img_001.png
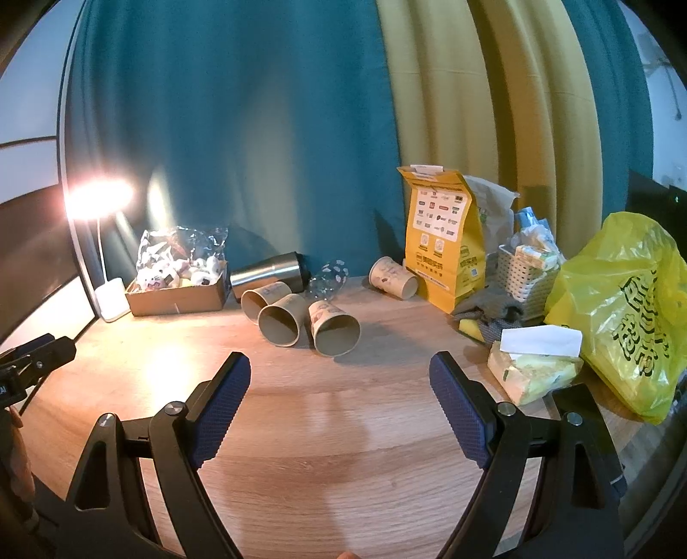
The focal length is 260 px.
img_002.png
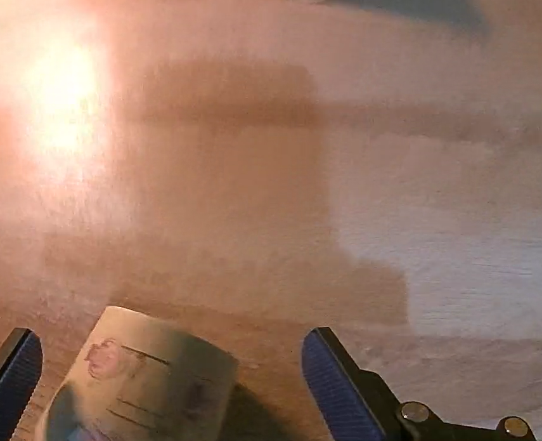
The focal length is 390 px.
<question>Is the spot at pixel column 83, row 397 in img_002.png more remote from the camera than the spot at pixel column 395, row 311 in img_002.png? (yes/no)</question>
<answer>No</answer>
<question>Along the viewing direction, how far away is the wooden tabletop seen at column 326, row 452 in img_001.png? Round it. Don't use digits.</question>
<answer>Twenty-four centimetres</answer>
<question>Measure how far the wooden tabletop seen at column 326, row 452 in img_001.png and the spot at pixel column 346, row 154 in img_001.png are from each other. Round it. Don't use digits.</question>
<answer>Fifty-four centimetres</answer>
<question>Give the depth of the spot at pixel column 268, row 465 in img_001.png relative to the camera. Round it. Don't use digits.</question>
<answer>Twenty-two centimetres</answer>
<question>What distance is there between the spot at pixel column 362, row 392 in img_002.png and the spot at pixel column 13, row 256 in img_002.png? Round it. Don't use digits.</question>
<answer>Twenty centimetres</answer>
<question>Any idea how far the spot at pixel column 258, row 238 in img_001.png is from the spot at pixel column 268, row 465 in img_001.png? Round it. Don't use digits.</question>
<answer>Fifty centimetres</answer>
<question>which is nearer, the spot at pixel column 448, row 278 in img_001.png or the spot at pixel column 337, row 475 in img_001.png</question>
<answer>The spot at pixel column 337, row 475 in img_001.png</answer>
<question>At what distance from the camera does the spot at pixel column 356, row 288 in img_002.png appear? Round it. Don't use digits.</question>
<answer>Seventeen centimetres</answer>
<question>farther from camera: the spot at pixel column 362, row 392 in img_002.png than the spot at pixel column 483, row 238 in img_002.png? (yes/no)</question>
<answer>No</answer>
